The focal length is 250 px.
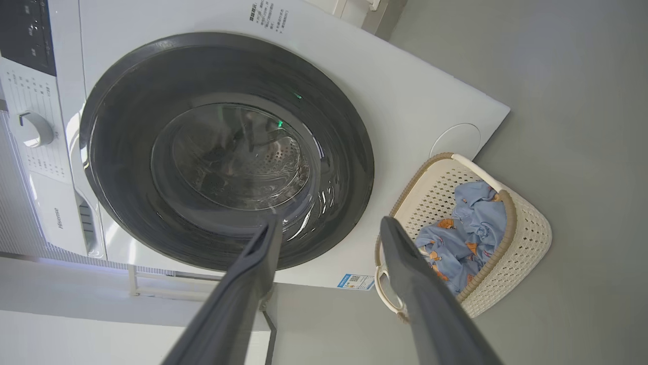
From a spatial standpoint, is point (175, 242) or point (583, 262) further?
point (175, 242)

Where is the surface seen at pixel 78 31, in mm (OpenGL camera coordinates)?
(-316, 193, -308)

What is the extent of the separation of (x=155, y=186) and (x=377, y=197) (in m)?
0.424

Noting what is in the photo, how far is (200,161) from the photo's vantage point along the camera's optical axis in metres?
0.472

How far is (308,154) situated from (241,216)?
21.0 cm

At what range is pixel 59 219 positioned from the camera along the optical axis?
0.457 meters

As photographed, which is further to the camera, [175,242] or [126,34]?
[175,242]

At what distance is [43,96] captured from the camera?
343 millimetres

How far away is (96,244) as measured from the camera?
0.500 metres

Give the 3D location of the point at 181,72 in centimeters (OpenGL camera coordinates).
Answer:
(-18.7, 14.3, -32.9)

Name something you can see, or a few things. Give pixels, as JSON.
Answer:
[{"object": "dial", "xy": [33, 129]}]

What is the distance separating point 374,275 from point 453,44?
670 mm

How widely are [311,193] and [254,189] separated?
12.3 centimetres

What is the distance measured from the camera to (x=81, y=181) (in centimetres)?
42.2

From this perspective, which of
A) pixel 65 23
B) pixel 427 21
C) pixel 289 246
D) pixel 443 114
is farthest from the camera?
pixel 427 21

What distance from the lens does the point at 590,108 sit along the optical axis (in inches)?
14.27

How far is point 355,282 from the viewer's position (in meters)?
0.698

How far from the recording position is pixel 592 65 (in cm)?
37.0
